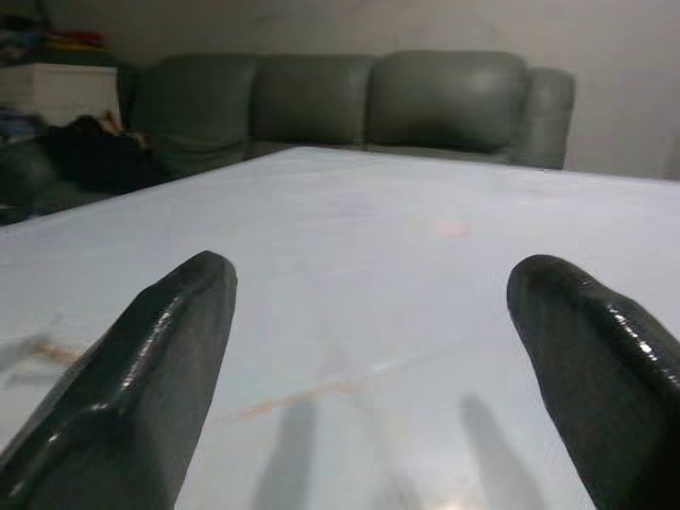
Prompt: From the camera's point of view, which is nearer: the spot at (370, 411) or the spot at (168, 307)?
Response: the spot at (168, 307)

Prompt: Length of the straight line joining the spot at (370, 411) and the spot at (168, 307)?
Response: about 144 mm

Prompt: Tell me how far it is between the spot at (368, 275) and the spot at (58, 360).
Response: about 200 mm

